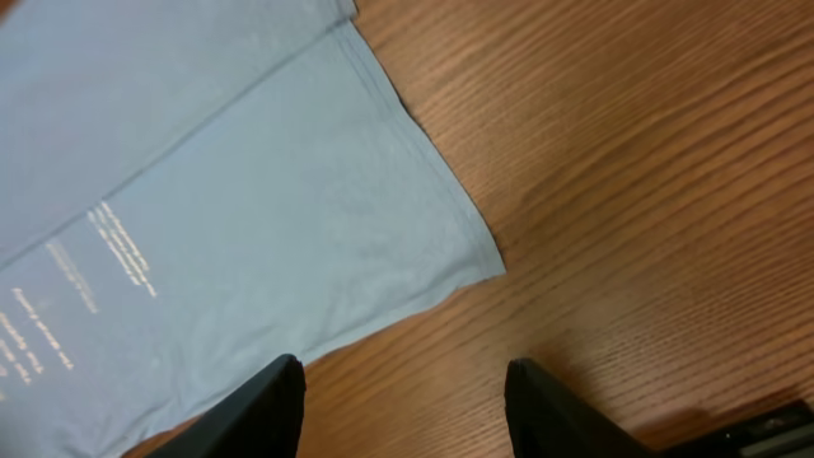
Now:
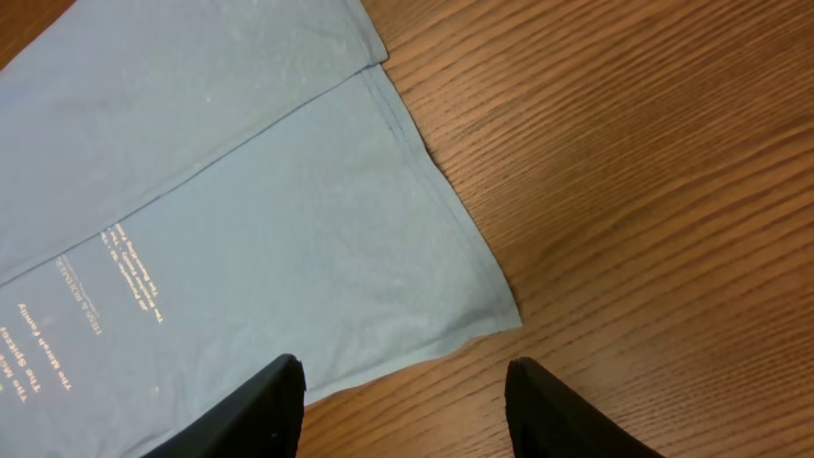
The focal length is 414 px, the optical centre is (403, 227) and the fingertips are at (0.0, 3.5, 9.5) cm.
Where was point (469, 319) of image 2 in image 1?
[454, 270]
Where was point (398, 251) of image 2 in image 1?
[381, 209]
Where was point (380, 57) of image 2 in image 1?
[350, 13]
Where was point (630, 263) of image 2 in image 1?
[609, 203]
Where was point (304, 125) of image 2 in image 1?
[279, 89]
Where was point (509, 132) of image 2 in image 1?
[483, 80]
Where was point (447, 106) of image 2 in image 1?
[419, 58]
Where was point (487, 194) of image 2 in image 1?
[465, 144]
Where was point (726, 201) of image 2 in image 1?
[701, 134]
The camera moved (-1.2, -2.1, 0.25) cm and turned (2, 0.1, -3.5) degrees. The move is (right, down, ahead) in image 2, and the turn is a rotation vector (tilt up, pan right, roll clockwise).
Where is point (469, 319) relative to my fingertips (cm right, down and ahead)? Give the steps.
Same point in image 1: (454, 270)
Lens distortion: small
Corrected for the turn = (454, 270) rotated by (-2, -0.1, 3.5) degrees = (450, 288)
Shift in y = 288 − 319 = -31 px
Pixels from centre = 288 − 227 = 61 px
Depth = (focal length × move down − pixels from centre × move ahead) ÷ shift = (414 × (-2.1) − 61 × 0.25) ÷ (-31) = (-869.4 − 15.25) ÷ (-31) = -884.65 ÷ (-31) = 28.5 cm
Right of the camera = (x − centre x) × depth ÷ focal length = (469 − 403) × 28.5 ÷ 414 = 4.5 cm
Down from the camera = (y − centre y) × depth ÷ focal length = (319 − 227) × 28.5 ÷ 414 = 6.3 cm
From the fingertips = (right, down, depth) − fingertips = (4.5, 6.3, 28.5) − (0.0, 3.5, 9.5) = (4.5, 2.8, 19.0) cm
Would closing now pinch that exact spot? no
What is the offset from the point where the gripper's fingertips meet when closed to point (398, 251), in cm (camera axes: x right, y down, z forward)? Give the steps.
Same point in image 1: (381, 209)
Lens distortion: small
Corrected for the turn = (381, 209) rotated by (-2, -0.1, 3.5) degrees = (381, 222)
Shift in y = 222 − 251 = -29 px
Pixels from centre = 222 − 227 = -5 px
Depth = (focal length × move down − pixels from centre × move ahead) ÷ shift = (414 × (-2.1) − (-5) × 0.25) ÷ (-29) = (-869.4 − (-1.25)) ÷ (-29) = -868.15 ÷ (-29) = 29.9 cm
Right of the camera = (x − centre x) × depth ÷ focal length = (398 − 403) × 29.9 ÷ 414 = -0.4 cm
Down from the camera = (y − centre y) × depth ÷ focal length = (251 − 227) × 29.9 ÷ 414 = 1.7 cm
From the fingertips = (right, down, depth) − fingertips = (-0.4, 1.7, 29.9) − (0.0, 3.5, 9.5) = (-0.4, -1.8, 20.4) cm
Would closing now pinch that exact spot? no
